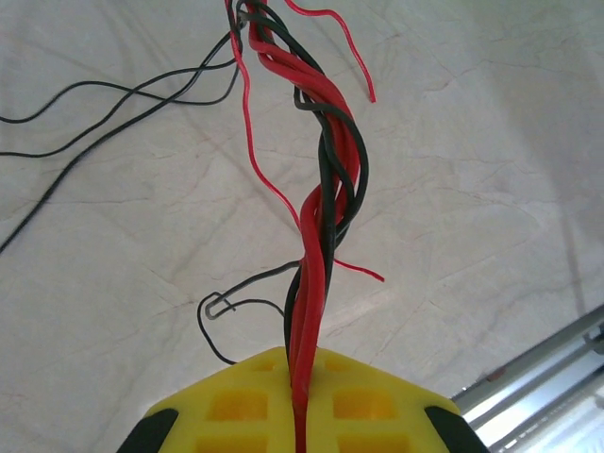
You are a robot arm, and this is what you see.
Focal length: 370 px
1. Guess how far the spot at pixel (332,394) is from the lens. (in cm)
6.9 centimetres
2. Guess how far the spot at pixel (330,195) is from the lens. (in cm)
7.4 centimetres
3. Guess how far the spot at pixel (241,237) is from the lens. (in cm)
23.5 centimetres
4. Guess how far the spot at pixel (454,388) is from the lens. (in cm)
29.3 centimetres
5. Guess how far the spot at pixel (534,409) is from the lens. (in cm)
32.2 centimetres
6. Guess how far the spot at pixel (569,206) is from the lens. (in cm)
33.1 centimetres
